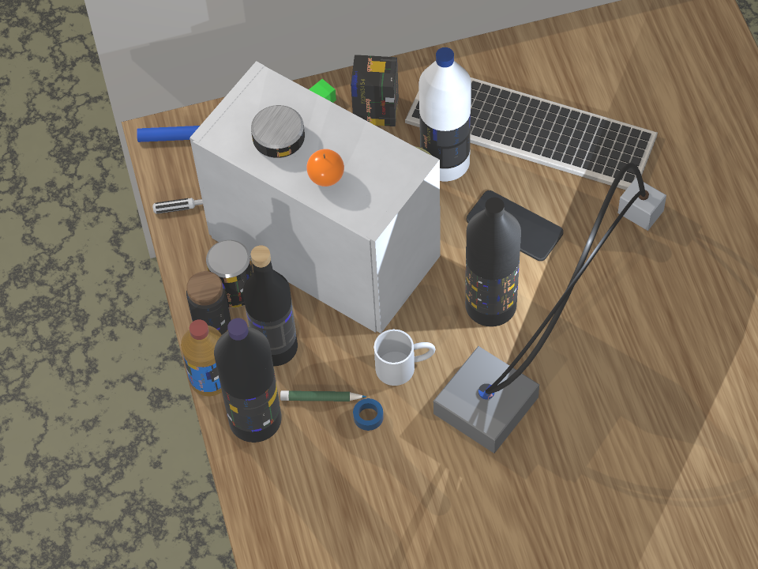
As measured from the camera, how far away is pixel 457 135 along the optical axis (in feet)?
10.89

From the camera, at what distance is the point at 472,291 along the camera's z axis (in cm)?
320.8

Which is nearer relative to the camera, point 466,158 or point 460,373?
point 460,373

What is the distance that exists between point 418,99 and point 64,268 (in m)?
1.20

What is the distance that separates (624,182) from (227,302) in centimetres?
72.8

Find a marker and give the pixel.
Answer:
(320, 396)

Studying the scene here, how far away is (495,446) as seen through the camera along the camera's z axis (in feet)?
10.29

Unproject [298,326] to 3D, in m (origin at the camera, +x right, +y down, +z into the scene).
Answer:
(-0.138, 0.072, 3.292)

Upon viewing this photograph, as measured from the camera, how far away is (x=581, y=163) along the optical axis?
3.42m

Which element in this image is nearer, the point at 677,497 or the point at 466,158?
the point at 677,497

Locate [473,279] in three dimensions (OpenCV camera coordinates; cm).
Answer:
(15.5, -0.8, 317.3)

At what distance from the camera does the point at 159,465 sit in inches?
162.01

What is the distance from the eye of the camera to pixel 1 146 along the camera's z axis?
14.924 ft

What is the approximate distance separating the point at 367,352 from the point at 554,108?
0.59 meters

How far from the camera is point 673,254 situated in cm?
334.1

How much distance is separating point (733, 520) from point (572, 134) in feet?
2.54

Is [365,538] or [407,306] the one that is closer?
[365,538]

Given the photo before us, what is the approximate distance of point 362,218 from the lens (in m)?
3.05
